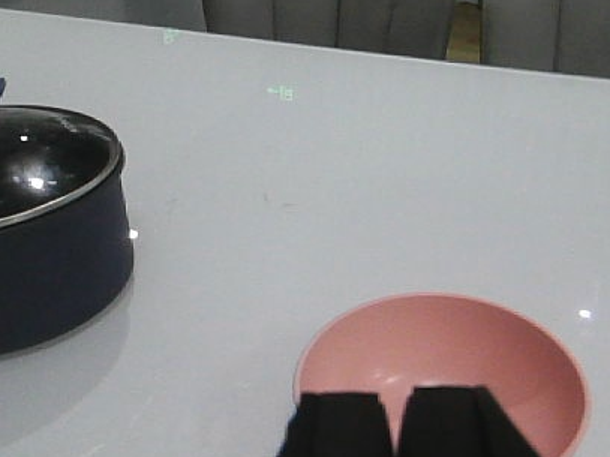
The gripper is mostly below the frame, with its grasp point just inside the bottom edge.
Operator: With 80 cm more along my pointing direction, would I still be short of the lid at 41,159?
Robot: no
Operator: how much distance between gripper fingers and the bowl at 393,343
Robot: about 28.1 cm
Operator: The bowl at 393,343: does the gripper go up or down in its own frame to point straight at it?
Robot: down
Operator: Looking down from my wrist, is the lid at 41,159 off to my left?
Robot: yes
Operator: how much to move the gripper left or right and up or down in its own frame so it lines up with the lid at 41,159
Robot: left 20.5 cm / down 3.7 cm
